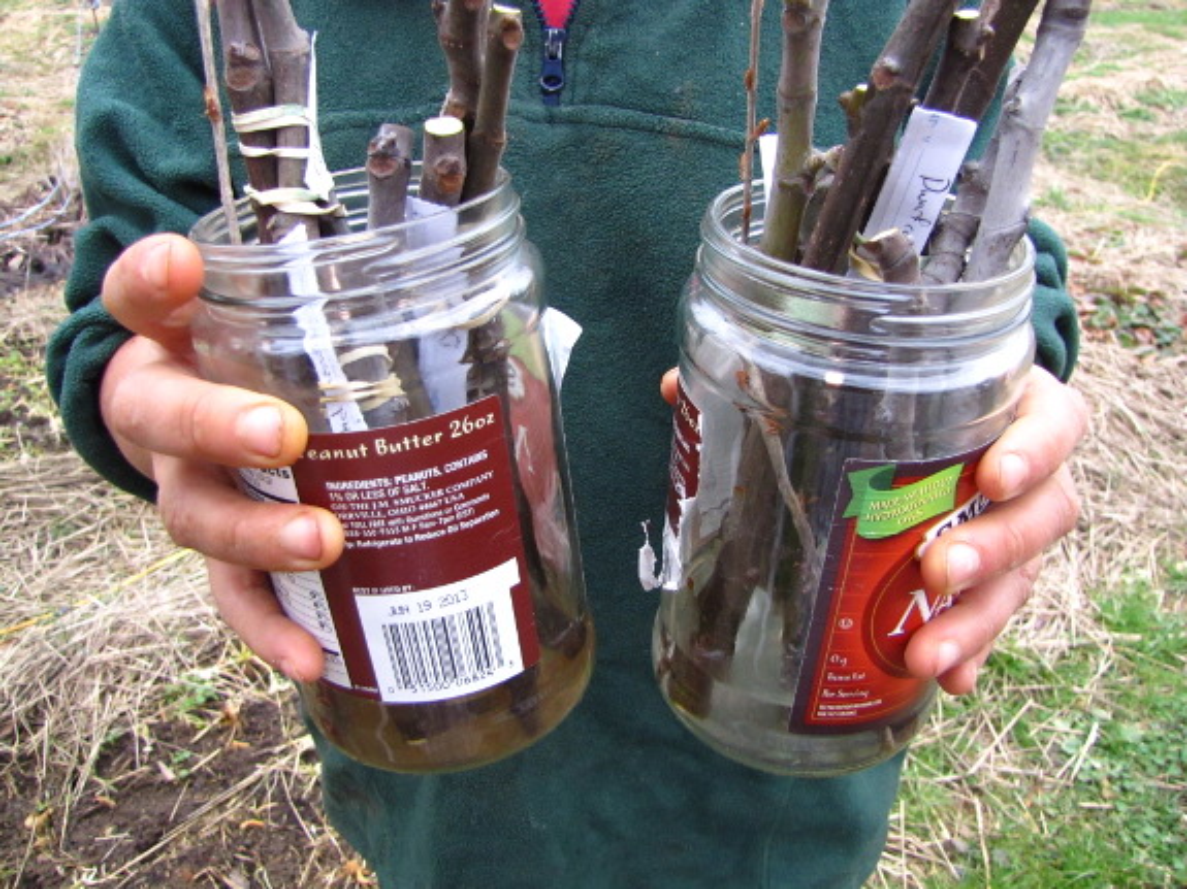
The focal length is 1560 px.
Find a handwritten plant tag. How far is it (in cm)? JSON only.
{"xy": [921, 174], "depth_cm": 40.3}
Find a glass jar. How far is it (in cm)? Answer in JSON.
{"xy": [413, 473], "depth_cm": 41.9}
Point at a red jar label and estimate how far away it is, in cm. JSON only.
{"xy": [415, 557], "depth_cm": 43.0}
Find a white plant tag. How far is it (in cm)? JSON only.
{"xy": [316, 155], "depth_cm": 41.2}
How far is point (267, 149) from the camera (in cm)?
40.8
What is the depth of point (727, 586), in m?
0.48
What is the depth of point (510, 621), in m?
0.45
